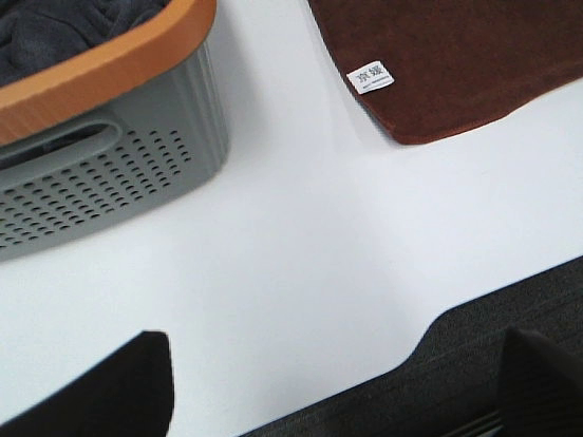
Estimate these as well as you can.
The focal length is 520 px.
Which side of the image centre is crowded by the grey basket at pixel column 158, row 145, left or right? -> left
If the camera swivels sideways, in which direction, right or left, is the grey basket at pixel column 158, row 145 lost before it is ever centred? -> right
